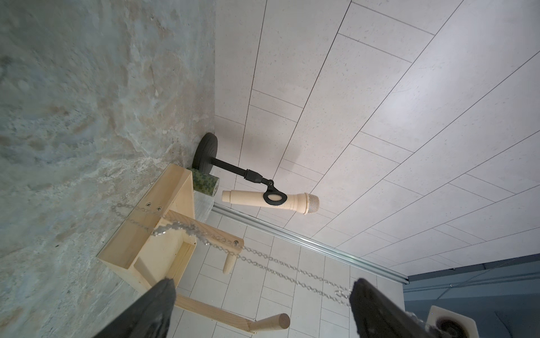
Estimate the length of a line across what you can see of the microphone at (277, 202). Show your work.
Physical size ≈ 22.2 cm
Opposite edges: (222, 200), (319, 204)
Size in the image = √((319 − 222)² + (204 − 200)²) = 97 px
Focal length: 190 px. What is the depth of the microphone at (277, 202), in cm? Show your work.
Depth = focal length × physical size ÷ size in the image = 190 × 22.2 ÷ 97 = 43.5 cm
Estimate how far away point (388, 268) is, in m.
0.860
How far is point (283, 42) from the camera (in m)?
0.343
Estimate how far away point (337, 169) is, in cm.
51.6
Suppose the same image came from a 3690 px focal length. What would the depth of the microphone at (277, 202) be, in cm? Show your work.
Depth = focal length × physical size ÷ size in the image = 3690 × 22.2 ÷ 97 = 844.5 cm
